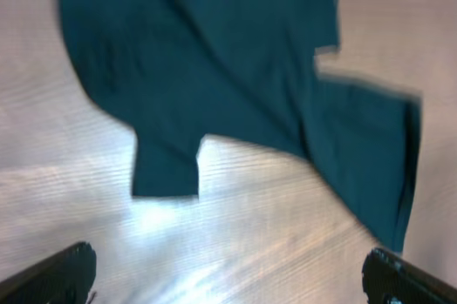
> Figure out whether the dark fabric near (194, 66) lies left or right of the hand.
left
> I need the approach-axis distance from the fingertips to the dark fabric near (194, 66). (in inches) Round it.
14
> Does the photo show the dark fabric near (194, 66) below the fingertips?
no
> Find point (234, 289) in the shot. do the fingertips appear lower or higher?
higher
